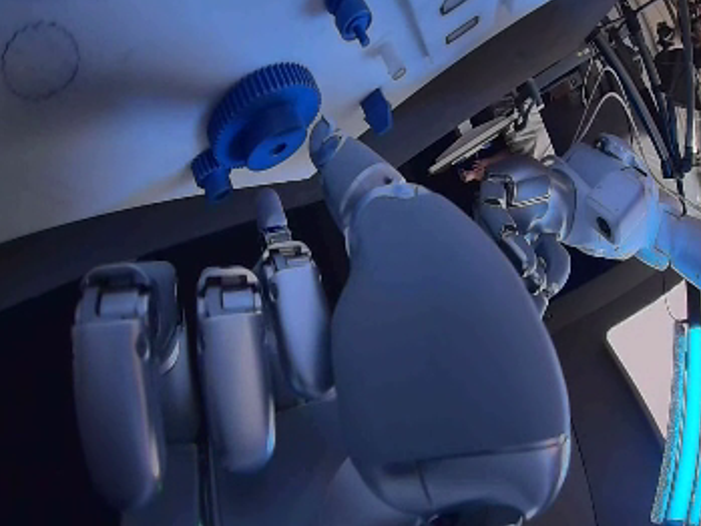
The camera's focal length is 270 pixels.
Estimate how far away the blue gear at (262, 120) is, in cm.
12.3
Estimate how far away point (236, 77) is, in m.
0.102
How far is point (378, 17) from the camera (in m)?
0.114
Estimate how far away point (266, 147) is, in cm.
13.0
